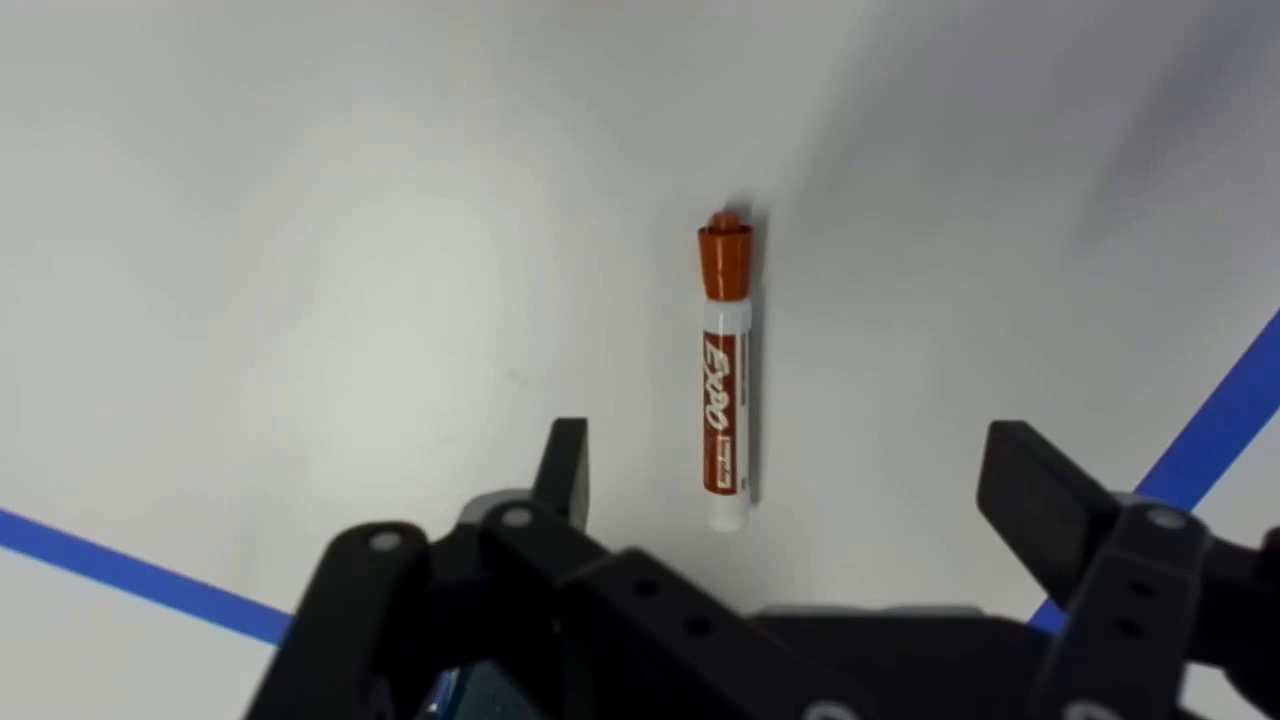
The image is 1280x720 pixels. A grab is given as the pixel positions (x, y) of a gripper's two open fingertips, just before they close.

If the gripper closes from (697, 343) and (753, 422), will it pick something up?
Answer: No

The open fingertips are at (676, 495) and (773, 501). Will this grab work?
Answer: No

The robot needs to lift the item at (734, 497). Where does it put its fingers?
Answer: [[674, 383], [778, 383]]

